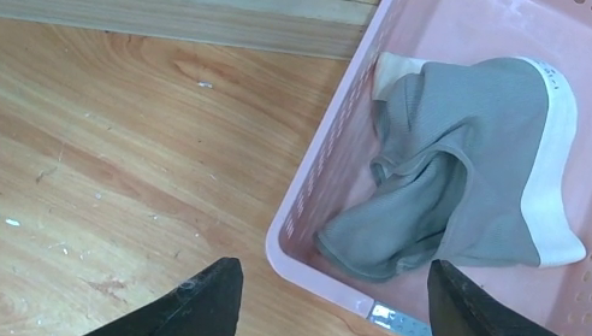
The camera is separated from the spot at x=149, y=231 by fourteen inches.
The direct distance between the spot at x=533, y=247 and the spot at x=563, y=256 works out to one inch.
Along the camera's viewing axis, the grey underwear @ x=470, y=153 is twelve inches out.
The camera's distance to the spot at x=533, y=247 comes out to thirteen inches.
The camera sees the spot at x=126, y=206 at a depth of fourteen inches.
